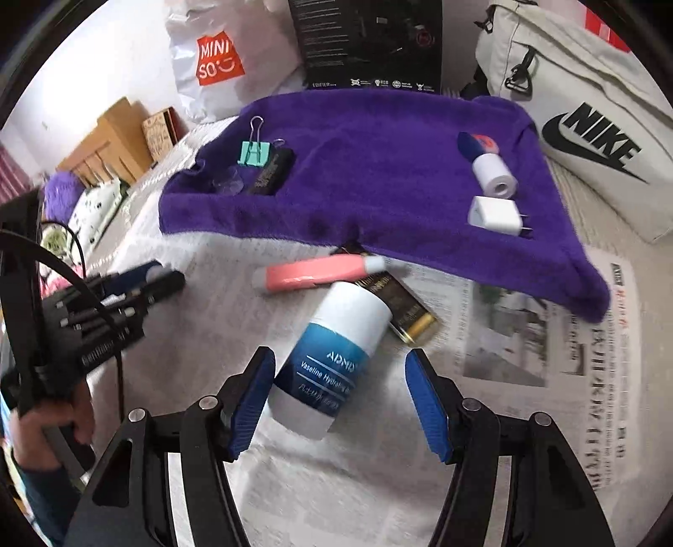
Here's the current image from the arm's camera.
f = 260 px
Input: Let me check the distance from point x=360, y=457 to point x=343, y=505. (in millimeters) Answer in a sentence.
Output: That's roughly 30 mm.
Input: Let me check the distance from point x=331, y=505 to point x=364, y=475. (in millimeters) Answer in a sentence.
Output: That's roughly 25 mm.
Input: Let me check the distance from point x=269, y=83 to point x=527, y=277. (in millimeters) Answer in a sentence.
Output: That's roughly 417 mm.
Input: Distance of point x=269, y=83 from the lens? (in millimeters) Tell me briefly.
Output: Roughly 298 mm.
